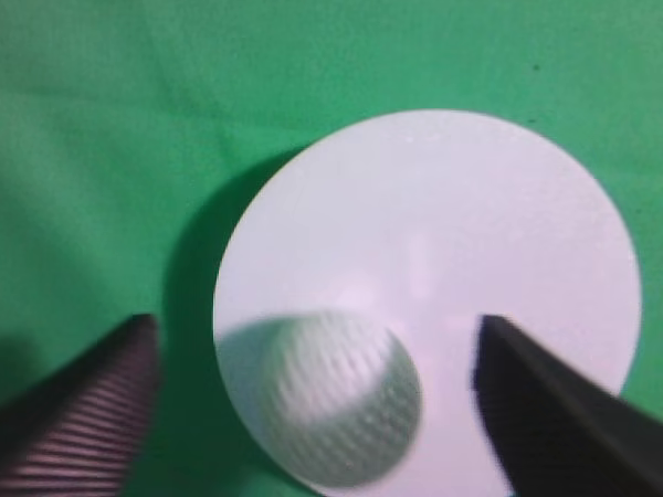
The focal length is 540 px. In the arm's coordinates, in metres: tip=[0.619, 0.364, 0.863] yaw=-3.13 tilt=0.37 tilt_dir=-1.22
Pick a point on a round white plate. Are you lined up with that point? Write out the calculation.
Round white plate: at (421, 221)
Spot straight below the gripper: (337, 314)
Offset right in the picture ~ 0.025 m
Offset up in the picture ~ 0.029 m
Picture right, in the arm's axes = (cos(yaw), sin(yaw)) = (cos(-3.13), sin(-3.13)) = (-1.000, -0.012)
Picture up, in the arm's axes = (-sin(yaw), cos(yaw)) = (0.012, -1.000)
Move = offset right * picture right + offset up * picture up = 0.025 * (-1.000, -0.012) + 0.029 * (0.012, -1.000) = (-0.025, -0.029) m
New position = tip + move = (0.619, 0.364) + (-0.025, -0.029) = (0.594, 0.335) m
Length of the move = sqrt((-0.025)**2 + (-0.029)**2) = 0.038 m
Lined up (within 0.02 m)? 0.038 >= 0.02, so no
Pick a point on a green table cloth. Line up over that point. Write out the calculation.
Green table cloth: at (134, 98)
Spot straight below the gripper: (337, 314)
Offset right in the picture ~ -0.068 m
Offset up in the picture ~ 0.069 m
Picture right, in the arm's axes = (cos(yaw), sin(yaw)) = (cos(-3.13), sin(-3.13)) = (-1.000, -0.012)
Picture up, in the arm's axes = (-sin(yaw), cos(yaw)) = (0.012, -1.000)
Move = offset right * picture right + offset up * picture up = -0.068 * (-1.000, -0.012) + 0.069 * (0.012, -1.000) = (0.069, -0.068) m
New position = tip + move = (0.619, 0.364) + (0.069, -0.068) = (0.688, 0.296) m
Length of the move = sqrt(0.069**2 + (-0.068)**2) = 0.097 m
Already lined up (within 0.02 m)? 0.097 >= 0.02, so no
